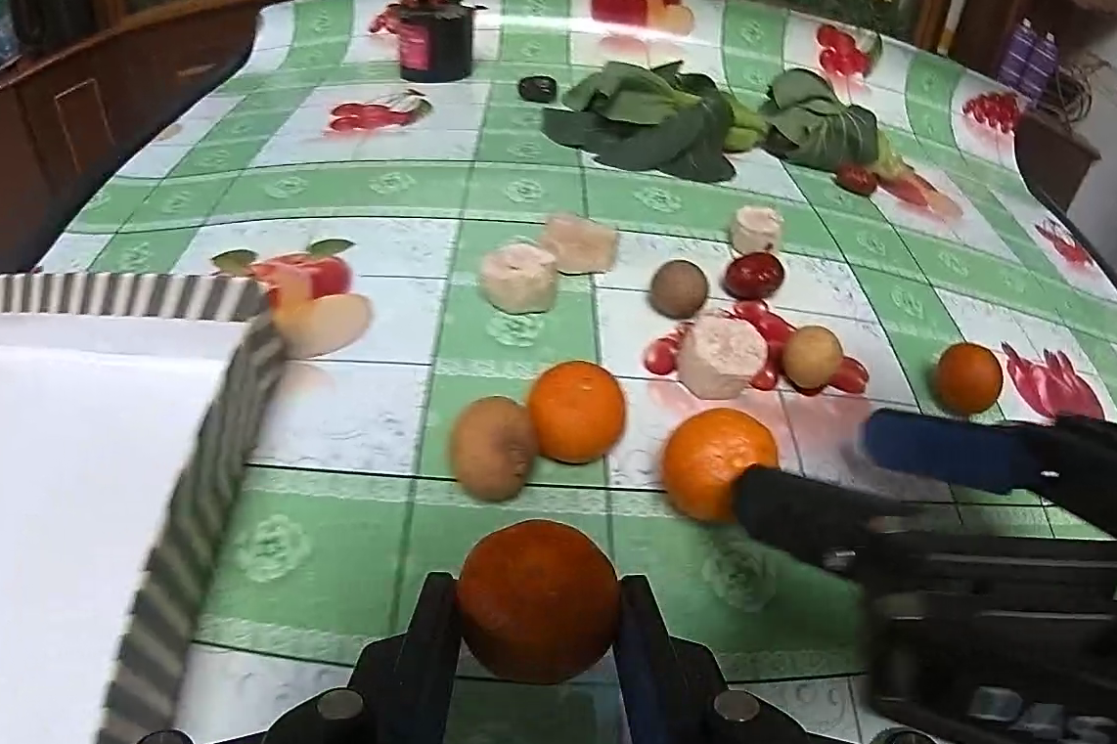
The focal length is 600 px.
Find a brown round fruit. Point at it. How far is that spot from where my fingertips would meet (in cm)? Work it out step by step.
Where the fingertips would meet: pixel (533, 608), depth ≈ 13.1 cm
Brown round fruit: pixel (538, 590), depth ≈ 10.6 cm
Ahead = object depth − fingertip depth = 10.6 − 13.1 = -2.5 cm
Right of the fingertips ≈ 0.1 cm
Down from the fingertips ≈ -1.0 cm
Total distance = √(ahead² + right² + down²) = √((-2.5)² + 0.1² + (-1.0)²) = 2.7 cm
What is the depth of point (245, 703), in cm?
13.1
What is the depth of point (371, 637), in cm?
14.7
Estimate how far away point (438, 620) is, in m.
0.103
